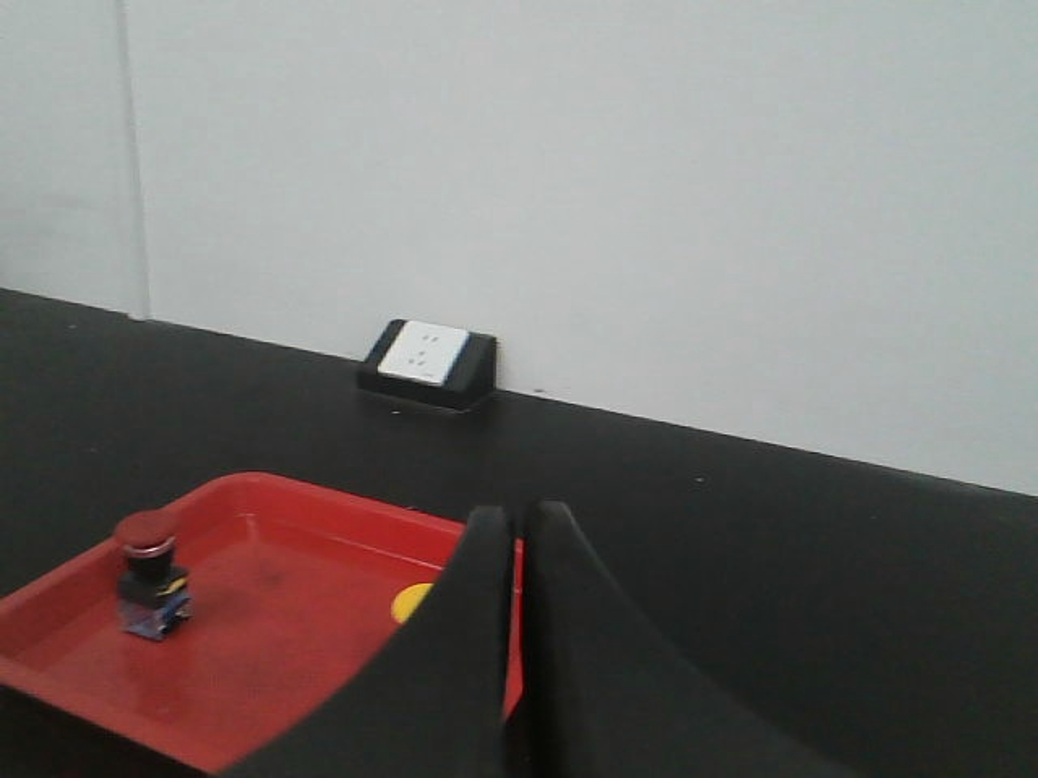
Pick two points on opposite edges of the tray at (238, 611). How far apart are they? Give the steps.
Actual span ≈ 26.7 cm
Edges: (67, 709), (413, 512)
Span in the image = √((413 − 67)² + (709 − 512)²) = 398 px
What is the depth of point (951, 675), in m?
0.54
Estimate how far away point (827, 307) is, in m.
0.82
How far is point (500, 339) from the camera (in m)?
0.98
